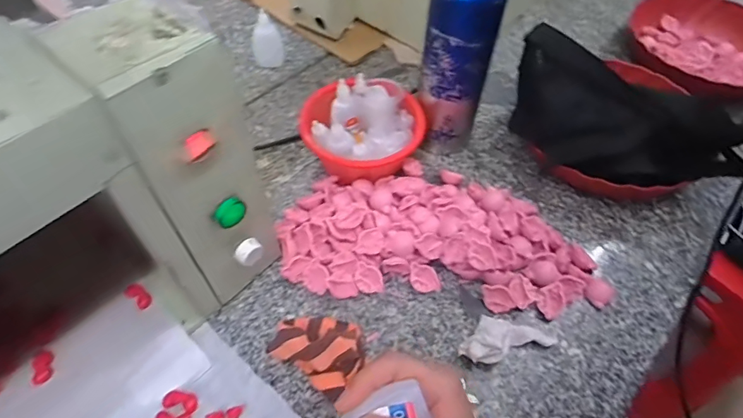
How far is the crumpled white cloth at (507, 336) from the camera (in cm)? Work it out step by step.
Endpoints: (477, 325), (557, 342)
Physical size ≈ 8.4 cm
Size in pixels = √((557 − 477)² + (342 − 325)²) = 82 px
Focal length ≈ 460 px
Depth = focal length × physical size ÷ size in pixels = 460 × 8.4 ÷ 82 = 47.1 cm
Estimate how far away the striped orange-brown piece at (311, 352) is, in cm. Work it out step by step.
Endpoints: (282, 320), (354, 375)
Physical size ≈ 8.8 cm
Size in pixels = √((354 − 282)² + (375 − 320)²) = 91 px
Depth = focal length × physical size ÷ size in pixels = 460 × 8.8 ÷ 91 = 44.5 cm
